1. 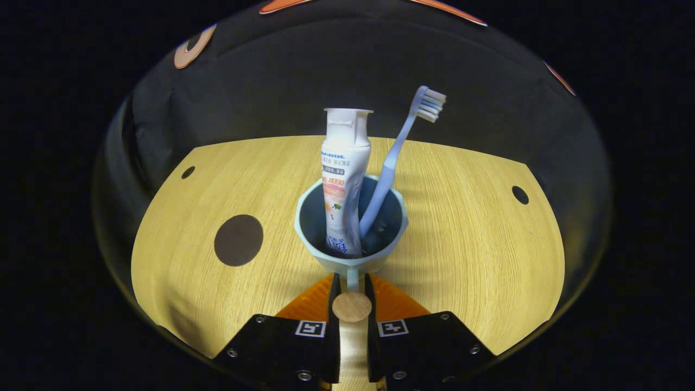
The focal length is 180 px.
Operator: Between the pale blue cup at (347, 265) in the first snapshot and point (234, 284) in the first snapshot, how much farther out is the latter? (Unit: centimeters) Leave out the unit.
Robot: 6.8
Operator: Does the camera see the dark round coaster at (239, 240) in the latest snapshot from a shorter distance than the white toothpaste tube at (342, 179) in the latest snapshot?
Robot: No
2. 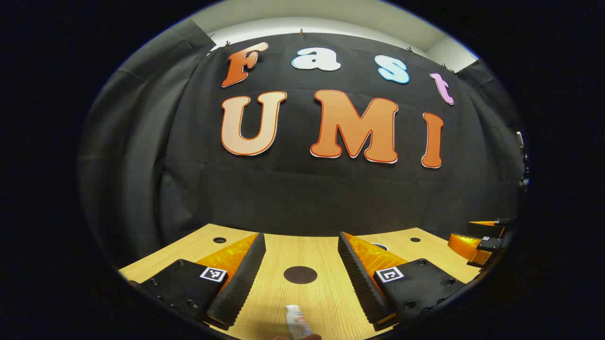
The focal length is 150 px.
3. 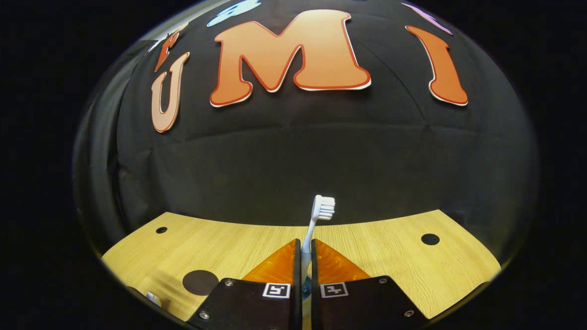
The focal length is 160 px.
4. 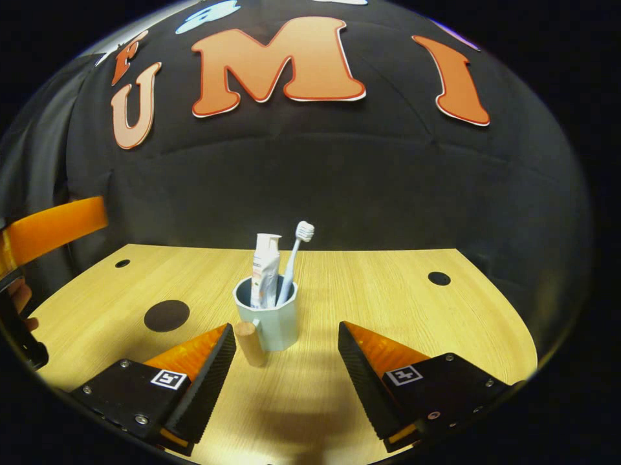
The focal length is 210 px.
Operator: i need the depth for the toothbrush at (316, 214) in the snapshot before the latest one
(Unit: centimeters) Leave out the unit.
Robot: 12.1
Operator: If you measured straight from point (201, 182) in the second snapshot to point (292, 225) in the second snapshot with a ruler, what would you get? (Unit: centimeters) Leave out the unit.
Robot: 46.5
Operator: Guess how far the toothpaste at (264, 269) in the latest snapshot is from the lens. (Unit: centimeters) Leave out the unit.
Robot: 20.0
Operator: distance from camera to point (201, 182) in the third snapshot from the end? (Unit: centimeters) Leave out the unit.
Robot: 57.4
